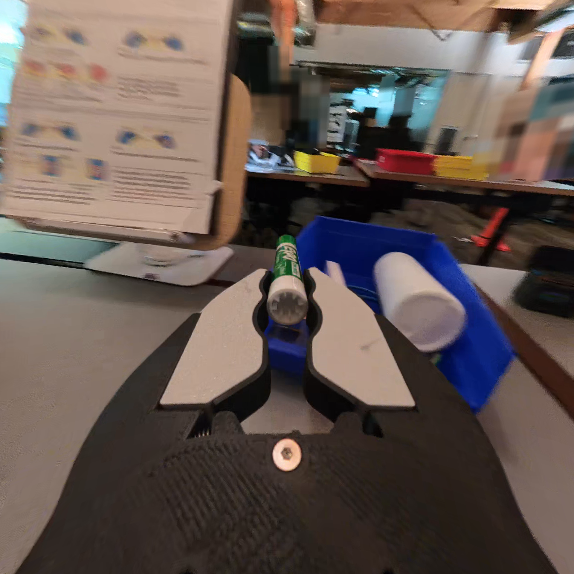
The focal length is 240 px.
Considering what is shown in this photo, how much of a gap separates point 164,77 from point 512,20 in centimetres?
821.4

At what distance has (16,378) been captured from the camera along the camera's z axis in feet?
0.795

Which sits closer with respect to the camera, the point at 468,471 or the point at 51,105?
the point at 468,471

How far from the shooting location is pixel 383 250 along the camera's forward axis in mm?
436

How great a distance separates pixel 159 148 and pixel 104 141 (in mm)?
76

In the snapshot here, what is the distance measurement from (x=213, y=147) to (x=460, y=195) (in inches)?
65.68

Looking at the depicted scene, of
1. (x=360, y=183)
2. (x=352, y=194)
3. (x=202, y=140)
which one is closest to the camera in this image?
(x=202, y=140)

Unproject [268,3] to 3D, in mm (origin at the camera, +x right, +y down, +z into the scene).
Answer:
(-312, -4666, 3959)

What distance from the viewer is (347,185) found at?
1.444 metres

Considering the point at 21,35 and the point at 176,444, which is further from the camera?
the point at 21,35

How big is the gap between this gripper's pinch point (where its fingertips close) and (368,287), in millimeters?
324

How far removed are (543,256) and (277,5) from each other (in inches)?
249.30

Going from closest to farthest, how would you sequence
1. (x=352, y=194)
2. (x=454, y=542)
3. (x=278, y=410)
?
(x=454, y=542)
(x=278, y=410)
(x=352, y=194)

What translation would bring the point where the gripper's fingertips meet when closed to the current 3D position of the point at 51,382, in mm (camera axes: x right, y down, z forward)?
(-237, 104, 98)

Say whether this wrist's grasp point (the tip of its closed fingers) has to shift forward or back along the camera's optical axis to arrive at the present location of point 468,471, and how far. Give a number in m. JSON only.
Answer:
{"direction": "back", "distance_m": 0.094}

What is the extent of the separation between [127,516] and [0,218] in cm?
89.2

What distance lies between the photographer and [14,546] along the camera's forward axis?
0.149 metres

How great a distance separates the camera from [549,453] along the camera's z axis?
21.9cm

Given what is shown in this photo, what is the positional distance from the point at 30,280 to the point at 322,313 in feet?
1.674

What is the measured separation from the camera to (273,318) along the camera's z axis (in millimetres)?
107

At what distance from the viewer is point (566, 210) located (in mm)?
3764

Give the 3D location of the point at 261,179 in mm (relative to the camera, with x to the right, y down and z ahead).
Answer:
(-174, -723, 1619)

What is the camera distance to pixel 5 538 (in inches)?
5.97

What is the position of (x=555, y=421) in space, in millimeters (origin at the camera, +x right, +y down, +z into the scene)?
(274, 137, 245)

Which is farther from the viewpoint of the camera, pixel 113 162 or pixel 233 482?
pixel 113 162

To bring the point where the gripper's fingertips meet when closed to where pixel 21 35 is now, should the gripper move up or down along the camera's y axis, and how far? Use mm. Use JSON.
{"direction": "up", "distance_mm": 329}

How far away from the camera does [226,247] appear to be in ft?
1.751
